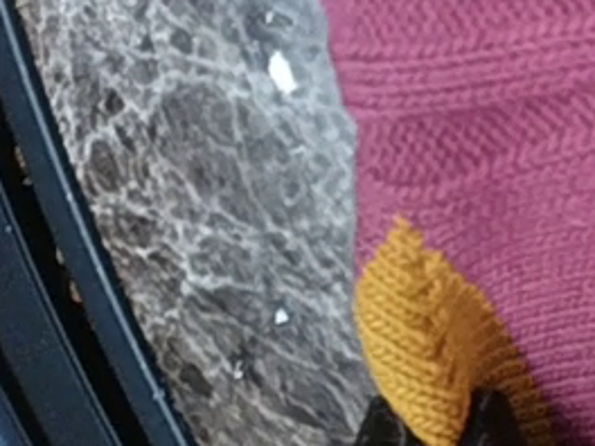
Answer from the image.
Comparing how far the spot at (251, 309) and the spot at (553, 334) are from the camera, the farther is the spot at (251, 309).
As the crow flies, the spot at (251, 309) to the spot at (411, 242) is 36 mm.
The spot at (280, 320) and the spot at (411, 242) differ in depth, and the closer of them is the spot at (411, 242).
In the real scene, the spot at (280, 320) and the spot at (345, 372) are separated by 11 mm, point to point.
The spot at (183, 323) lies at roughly 116 mm from the camera.
